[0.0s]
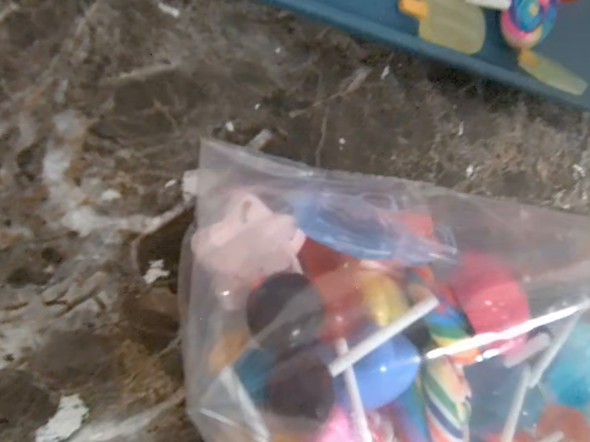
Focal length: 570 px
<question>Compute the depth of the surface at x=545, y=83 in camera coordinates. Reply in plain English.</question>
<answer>I'd say 7.6 inches.</answer>
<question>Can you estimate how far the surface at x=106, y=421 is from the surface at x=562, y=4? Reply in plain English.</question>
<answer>It's about 8.0 inches.</answer>
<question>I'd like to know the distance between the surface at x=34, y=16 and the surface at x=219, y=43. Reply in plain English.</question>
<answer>I get 1.6 inches.</answer>
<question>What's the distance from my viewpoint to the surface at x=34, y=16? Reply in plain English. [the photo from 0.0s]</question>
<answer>It's roughly 4.7 inches from the lens.</answer>
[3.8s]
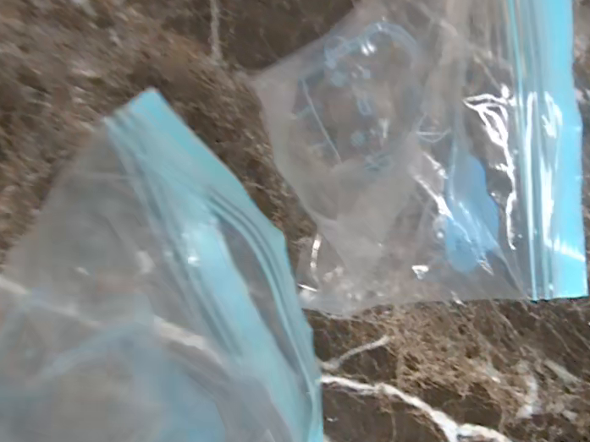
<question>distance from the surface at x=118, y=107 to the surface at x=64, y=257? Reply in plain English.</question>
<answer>I get 2.4 inches.</answer>
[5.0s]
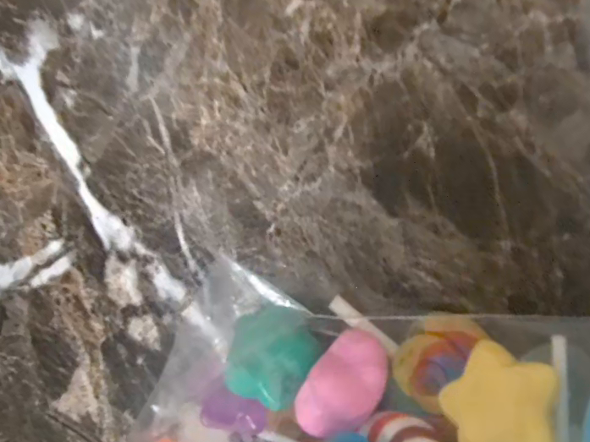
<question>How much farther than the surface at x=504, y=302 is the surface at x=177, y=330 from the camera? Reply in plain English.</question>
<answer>1.0 inches more distance.</answer>
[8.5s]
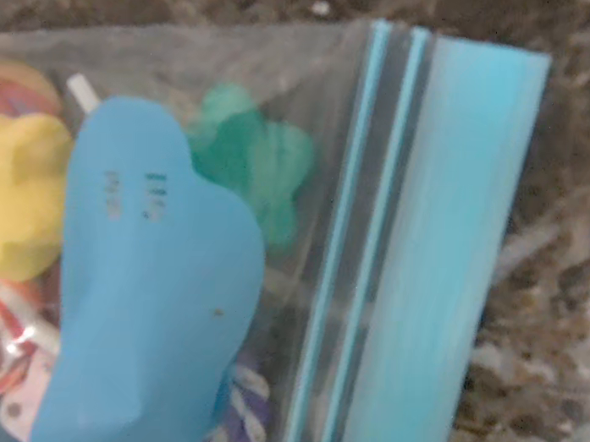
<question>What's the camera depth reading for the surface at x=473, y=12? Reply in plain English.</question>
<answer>About 3.1 inches.</answer>
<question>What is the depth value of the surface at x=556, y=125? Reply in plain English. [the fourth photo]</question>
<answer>The camera is 3.1 inches from the surface at x=556, y=125.</answer>
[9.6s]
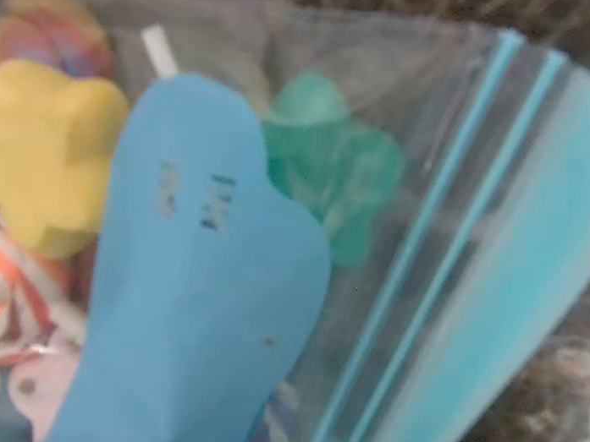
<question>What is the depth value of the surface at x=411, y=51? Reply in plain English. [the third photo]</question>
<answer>Around 5.1 inches.</answer>
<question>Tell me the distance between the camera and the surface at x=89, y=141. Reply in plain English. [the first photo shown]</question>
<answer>Approximately 5.0 inches.</answer>
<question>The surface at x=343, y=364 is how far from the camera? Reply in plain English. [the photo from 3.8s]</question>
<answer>Its depth is about 9.7 inches.</answer>
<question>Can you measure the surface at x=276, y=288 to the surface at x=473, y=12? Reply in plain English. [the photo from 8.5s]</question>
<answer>The distance is about 1.9 inches.</answer>
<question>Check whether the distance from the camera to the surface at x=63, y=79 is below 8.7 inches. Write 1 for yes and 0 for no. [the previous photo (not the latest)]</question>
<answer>1</answer>
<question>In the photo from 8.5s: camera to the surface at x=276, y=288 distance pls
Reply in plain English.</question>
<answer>The surface at x=276, y=288 sits about 3.5 inches away.</answer>
